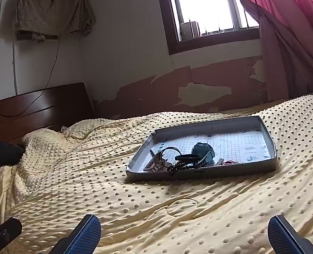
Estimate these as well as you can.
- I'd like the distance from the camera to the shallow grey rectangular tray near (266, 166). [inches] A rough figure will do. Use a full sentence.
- The camera is separated from the shallow grey rectangular tray near (266, 166) by 14 in.
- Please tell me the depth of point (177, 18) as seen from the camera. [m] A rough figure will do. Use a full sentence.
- From where the picture was taken, point (177, 18) is about 1.36 m away.
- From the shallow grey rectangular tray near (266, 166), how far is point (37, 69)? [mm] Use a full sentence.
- In the real scene, the shallow grey rectangular tray near (266, 166) and point (37, 69) are separated by 1669 mm, point to point.
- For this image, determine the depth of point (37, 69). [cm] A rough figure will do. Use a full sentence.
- In this image, the depth of point (37, 69) is roughly 137 cm.
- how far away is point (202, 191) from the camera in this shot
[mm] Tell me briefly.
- Point (202, 191) sits 347 mm from the camera.
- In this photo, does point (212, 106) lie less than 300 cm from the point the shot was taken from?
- Yep.
